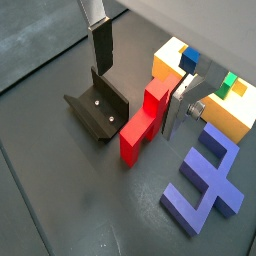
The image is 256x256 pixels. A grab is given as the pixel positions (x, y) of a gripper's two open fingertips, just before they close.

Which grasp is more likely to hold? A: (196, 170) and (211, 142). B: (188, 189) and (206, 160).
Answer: B

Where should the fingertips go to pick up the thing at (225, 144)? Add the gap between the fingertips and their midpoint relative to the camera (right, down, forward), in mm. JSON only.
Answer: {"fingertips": [[173, 166], [211, 214]], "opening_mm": 86, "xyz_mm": [122, 85, 285]}

